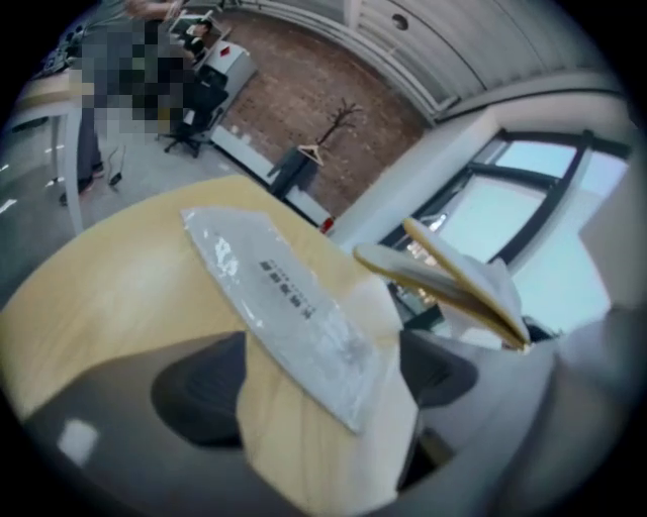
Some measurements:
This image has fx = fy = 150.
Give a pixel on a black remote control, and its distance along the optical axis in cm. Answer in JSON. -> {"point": null, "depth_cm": null}
